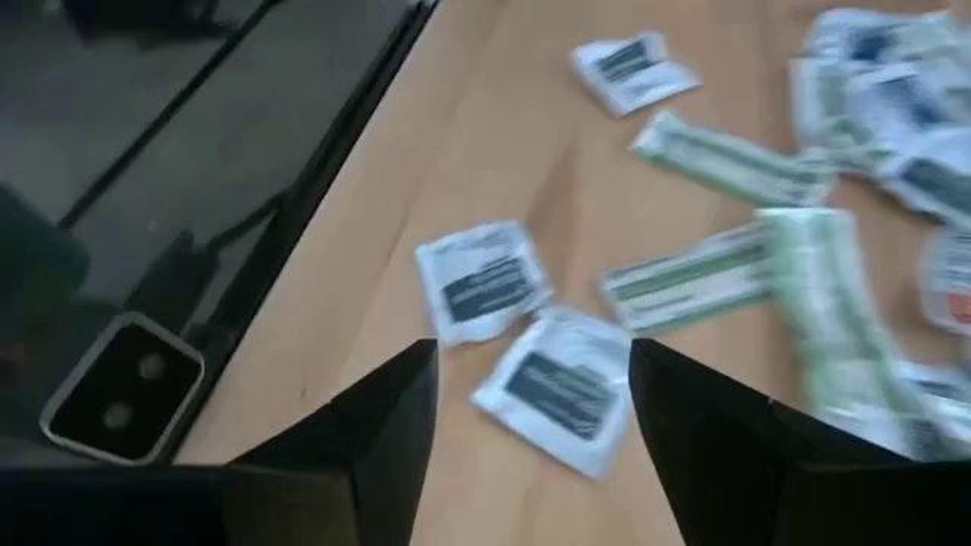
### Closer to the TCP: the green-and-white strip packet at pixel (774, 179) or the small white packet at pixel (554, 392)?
the small white packet

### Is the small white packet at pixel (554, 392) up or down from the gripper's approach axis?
down

